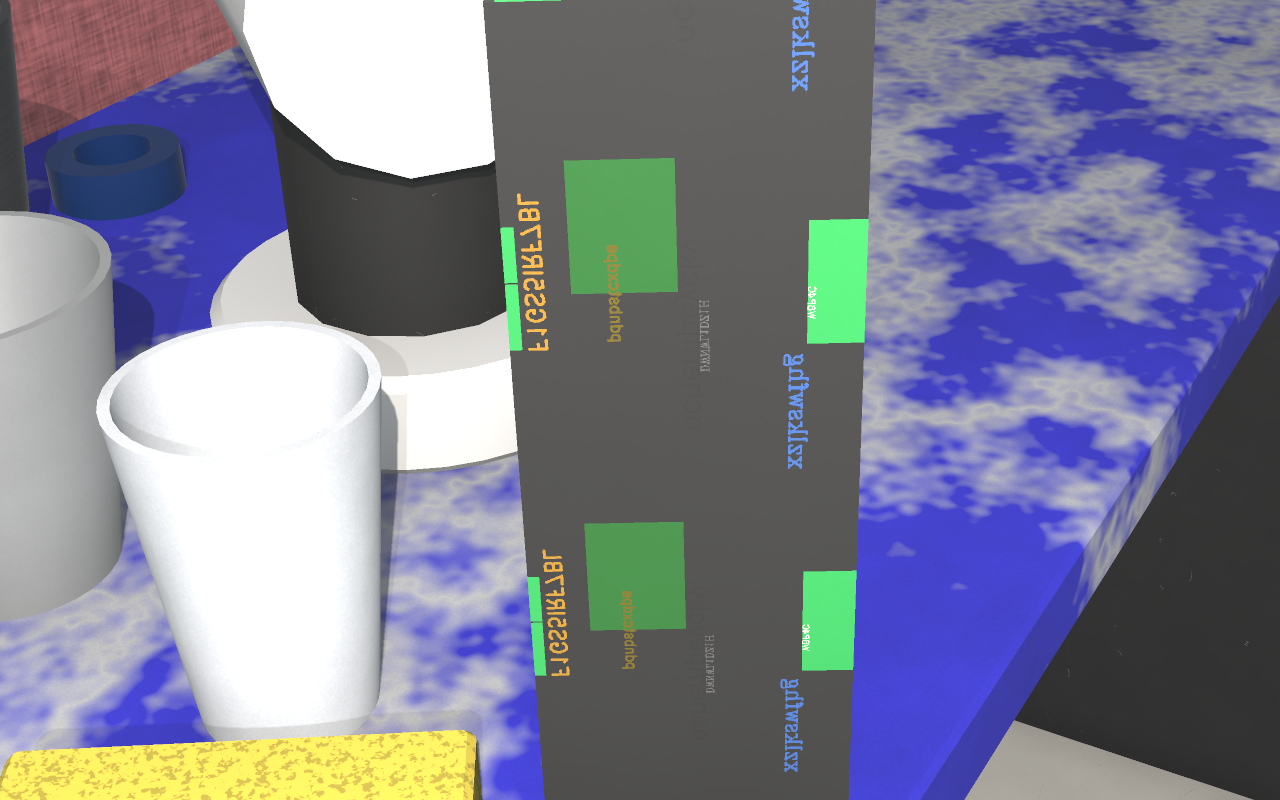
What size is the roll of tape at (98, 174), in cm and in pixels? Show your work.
Physical size ≈ 5.3 cm
Edge pixels: (49, 183), (182, 161)
Size in pixels = √((182 − 49)² + (183 − 161)²) = 135 px
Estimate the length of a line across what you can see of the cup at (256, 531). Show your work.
Physical size ≈ 5.7 cm
Edge pixels: (137, 531), (380, 531)
Size in pixels = 380 − 137 = 243 px
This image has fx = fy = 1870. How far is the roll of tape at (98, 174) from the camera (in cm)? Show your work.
Depth = focal length × physical size ÷ size in pixels = 1870 × 5.3 ÷ 135 = 73.4 cm
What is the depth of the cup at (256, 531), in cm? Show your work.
Depth = focal length × physical size ÷ size in pixels = 1870 × 5.7 ÷ 243 = 43.9 cm
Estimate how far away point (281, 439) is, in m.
0.480
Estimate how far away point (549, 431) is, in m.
0.383
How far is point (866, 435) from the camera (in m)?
0.591
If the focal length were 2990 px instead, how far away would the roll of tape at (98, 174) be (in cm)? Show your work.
Depth = focal length × physical size ÷ size in pixels = 2990 × 5.3 ÷ 135 = 117.4 cm
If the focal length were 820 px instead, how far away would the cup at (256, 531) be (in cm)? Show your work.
Depth = focal length × physical size ÷ size in pixels = 820 × 5.7 ÷ 243 = 19.2 cm
